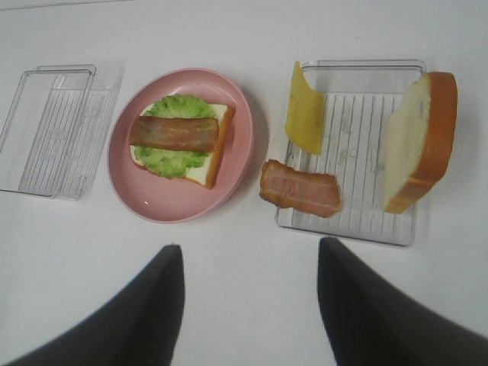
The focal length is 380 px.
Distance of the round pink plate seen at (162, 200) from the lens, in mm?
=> Estimated at 495 millimeters.
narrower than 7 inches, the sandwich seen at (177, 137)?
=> Yes
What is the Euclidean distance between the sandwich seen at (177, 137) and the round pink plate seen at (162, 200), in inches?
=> It comes to 3.3 inches.
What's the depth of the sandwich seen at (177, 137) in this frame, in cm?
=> Its depth is about 48.7 centimeters.
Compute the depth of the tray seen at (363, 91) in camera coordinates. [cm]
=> It's 45.8 centimeters away.
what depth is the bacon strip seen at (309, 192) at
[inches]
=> Somewhere near 16.2 inches.
